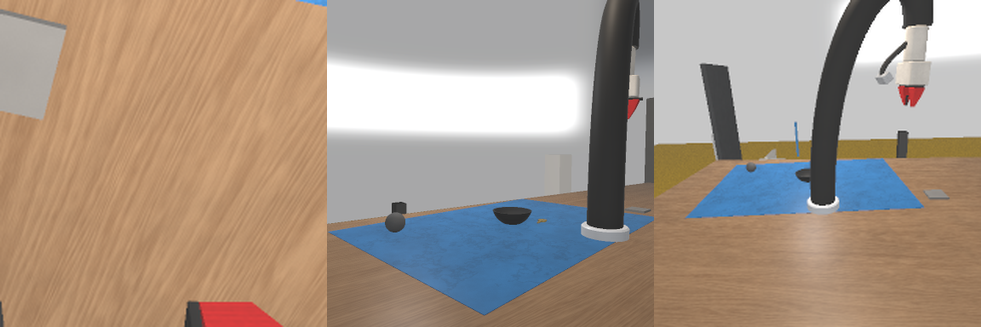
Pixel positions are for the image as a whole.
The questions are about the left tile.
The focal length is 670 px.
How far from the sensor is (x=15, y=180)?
387 mm

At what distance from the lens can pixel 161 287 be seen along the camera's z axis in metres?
0.448

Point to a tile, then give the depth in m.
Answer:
[4,60], 0.338 m

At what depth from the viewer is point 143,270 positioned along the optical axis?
1.436ft

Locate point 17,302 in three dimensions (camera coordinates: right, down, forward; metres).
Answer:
(-0.099, 0.095, 0.443)

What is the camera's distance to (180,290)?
0.452 meters

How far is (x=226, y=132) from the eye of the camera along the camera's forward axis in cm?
38.5

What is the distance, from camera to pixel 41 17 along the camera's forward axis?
0.335 metres

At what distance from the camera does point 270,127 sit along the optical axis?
38.7cm

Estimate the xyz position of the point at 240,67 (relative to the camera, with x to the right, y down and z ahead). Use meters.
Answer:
(0.040, -0.051, 0.363)

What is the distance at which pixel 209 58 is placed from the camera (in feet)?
1.175
